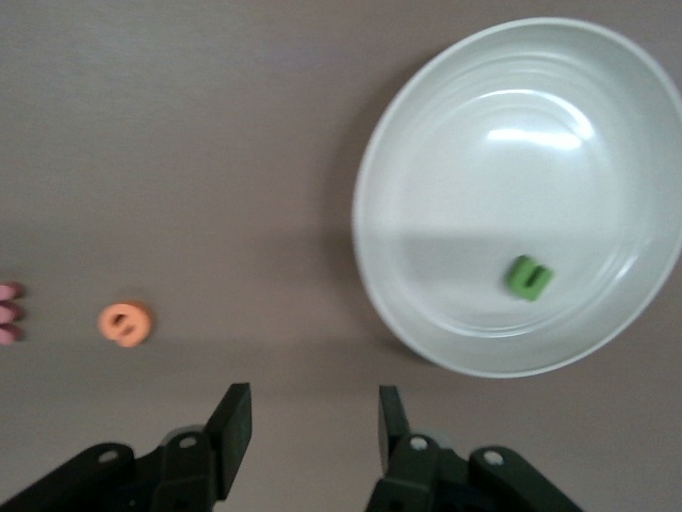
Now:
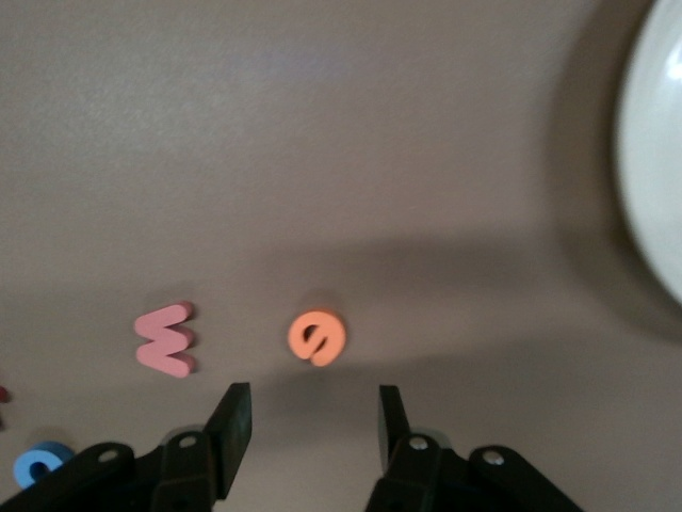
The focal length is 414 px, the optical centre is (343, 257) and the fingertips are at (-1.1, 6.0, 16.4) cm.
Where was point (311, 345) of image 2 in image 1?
[119, 330]
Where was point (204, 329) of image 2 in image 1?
[29, 306]
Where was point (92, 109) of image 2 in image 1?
out of view
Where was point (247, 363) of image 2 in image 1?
[66, 338]
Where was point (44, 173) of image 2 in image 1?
out of view
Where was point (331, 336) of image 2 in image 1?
[138, 325]
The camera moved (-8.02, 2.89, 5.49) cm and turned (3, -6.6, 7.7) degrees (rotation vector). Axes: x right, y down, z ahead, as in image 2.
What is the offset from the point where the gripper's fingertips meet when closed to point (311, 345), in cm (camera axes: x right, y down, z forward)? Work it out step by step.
Match in image 1: (119, 330)
Lens distortion: small
With the camera's turn undone = (119, 330) rotated by (-3, 6.6, -7.7) degrees = (187, 373)
Shift in x = 187 - 311 = -124 px
Pixels from centre = 187 - 343 = -156 px
Depth = (focal length * move right - pixels from centre * move ahead) / shift = (414 * (-8.02) - (-156) * 5.49) / (-124) = (-3320.28 - (-856.44)) / (-124) = -2463.84 / (-124) = 19.9 cm
Right of the camera = (x - centre x) * depth / focal length = (311 - 343) * 19.9 / 414 = -1.5 cm
Down from the camera = (y - centre y) * depth / focal length = (345 - 257) * 19.9 / 414 = 4.2 cm
Offset = (right, down, depth) - fingertips = (-1.5, 4.2, 19.9) - (-1.1, 6.0, 16.4) = (-0.4, -1.8, 3.5) cm
Between the fingers? no
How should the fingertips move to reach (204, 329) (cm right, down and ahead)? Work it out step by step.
Match in image 1: (29, 306)
Lens distortion: small
With the camera's turn undone = (29, 306) rotated by (-3, 6.6, -7.7) degrees = (106, 360)
Shift in x = 106 - 204 = -98 px
Pixels from centre = 106 - 343 = -237 px
Depth = (focal length * move right - pixels from centre * move ahead) / shift = (414 * (-8.02) - (-237) * 5.49) / (-98) = (-3320.28 - (-1301.13)) / (-98) = -2019.15 / (-98) = 20.6 cm
Right of the camera = (x - centre x) * depth / focal length = (204 - 343) * 20.6 / 414 = -6.9 cm
Down from the camera = (y - centre y) * depth / focal length = (329 - 257) * 20.6 / 414 = 3.6 cm
Offset = (right, down, depth) - fingertips = (-6.9, 3.6, 20.6) - (-1.1, 6.0, 16.4) = (-5.8, -2.4, 4.2) cm
Between the fingers? no
